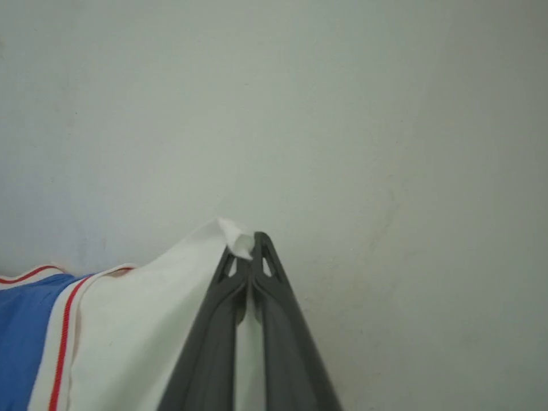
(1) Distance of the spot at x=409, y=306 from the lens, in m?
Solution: 0.226 m
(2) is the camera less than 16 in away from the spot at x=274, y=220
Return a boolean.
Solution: true
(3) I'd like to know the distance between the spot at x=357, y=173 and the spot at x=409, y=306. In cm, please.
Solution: 11.4 cm
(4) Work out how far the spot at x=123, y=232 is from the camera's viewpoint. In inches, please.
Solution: 7.9 in
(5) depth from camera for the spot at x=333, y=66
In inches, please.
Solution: 7.1 in
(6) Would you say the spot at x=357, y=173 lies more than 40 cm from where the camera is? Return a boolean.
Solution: false
